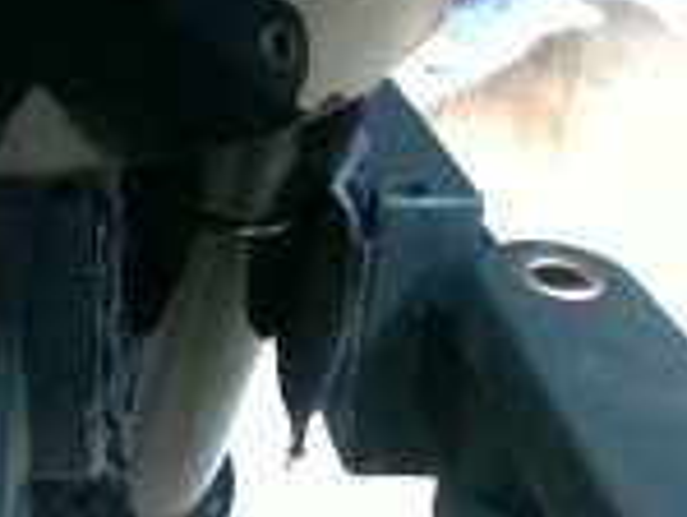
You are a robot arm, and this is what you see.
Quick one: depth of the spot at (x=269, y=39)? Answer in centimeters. 5.6 centimeters.
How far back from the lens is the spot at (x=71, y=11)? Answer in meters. 0.047 meters.
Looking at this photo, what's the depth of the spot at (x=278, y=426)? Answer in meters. 0.154 meters.
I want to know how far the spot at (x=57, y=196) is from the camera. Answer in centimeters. 7.7 centimeters.
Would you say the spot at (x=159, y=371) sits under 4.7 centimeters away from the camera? No.
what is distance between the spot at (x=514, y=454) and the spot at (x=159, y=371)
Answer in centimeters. 3.4 centimeters.
